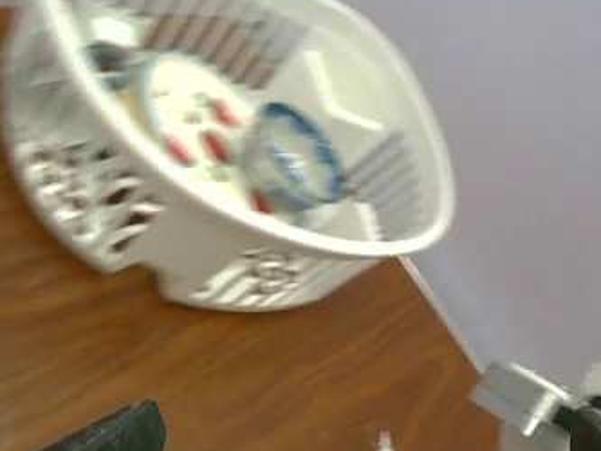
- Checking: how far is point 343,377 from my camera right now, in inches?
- 27.6 inches
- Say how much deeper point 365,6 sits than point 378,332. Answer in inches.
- 5.4 inches
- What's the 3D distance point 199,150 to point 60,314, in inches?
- 8.1 inches
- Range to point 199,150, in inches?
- 27.0 inches
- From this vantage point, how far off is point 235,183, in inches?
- 27.9 inches
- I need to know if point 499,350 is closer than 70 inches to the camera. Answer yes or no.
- Yes
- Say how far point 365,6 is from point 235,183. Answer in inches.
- 13.5 inches
